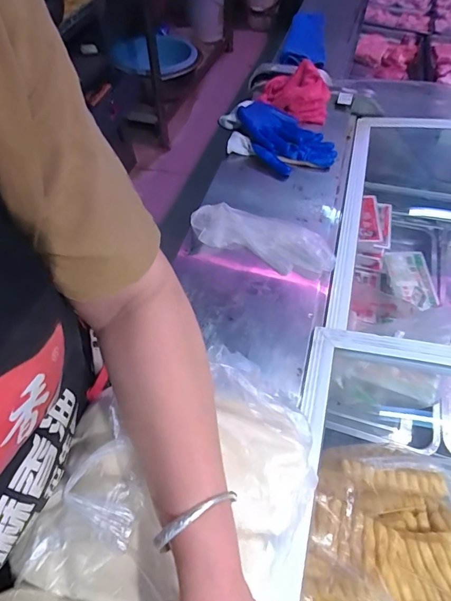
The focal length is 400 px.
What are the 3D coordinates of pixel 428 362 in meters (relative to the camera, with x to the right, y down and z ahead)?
(0.265, 0.081, 0.520)

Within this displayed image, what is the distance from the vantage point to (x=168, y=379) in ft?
0.97

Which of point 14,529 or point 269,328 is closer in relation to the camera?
point 14,529

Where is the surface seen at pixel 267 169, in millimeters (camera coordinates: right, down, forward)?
(82, -257, 777)

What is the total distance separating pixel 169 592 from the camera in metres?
0.33

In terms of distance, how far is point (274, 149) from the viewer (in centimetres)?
77.9

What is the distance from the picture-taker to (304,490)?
374mm

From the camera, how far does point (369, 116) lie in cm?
91.0

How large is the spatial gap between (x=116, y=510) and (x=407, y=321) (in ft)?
1.67

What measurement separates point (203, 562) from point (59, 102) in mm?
285

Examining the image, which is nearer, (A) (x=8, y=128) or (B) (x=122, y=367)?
(A) (x=8, y=128)

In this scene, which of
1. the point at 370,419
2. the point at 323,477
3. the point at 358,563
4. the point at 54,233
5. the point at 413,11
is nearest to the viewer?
the point at 54,233

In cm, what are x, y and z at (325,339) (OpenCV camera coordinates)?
(14.0, 5.5, 55.7)

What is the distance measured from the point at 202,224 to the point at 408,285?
46.5 cm

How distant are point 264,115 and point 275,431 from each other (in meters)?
0.67

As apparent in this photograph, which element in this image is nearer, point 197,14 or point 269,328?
point 269,328

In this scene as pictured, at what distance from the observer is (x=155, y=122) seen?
2107 millimetres

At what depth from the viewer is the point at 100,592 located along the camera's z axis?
1.108ft

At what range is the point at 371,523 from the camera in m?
0.50

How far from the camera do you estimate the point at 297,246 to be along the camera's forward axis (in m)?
0.64

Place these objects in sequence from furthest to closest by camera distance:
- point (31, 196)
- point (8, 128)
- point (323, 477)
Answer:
point (323, 477) > point (31, 196) > point (8, 128)

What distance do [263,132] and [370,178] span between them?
0.48m

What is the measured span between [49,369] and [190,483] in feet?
0.42
